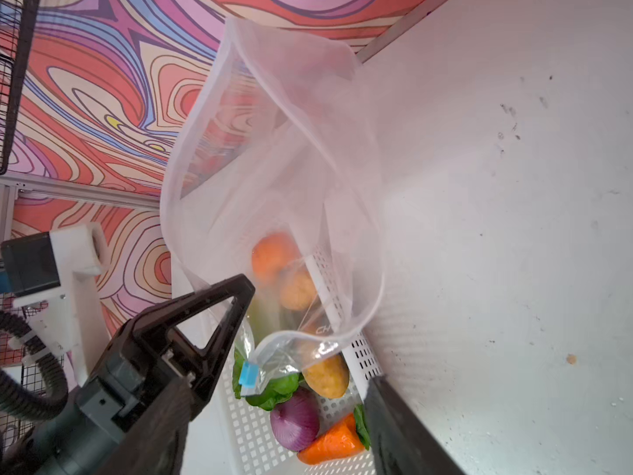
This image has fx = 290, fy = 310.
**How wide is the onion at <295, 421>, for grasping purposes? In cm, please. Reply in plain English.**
The onion at <295, 421> measures 7 cm across.

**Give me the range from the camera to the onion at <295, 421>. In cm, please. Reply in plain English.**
Along the camera's viewing axis, the onion at <295, 421> is 39 cm out.

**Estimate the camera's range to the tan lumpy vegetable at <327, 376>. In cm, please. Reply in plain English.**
The range from the camera to the tan lumpy vegetable at <327, 376> is 36 cm.

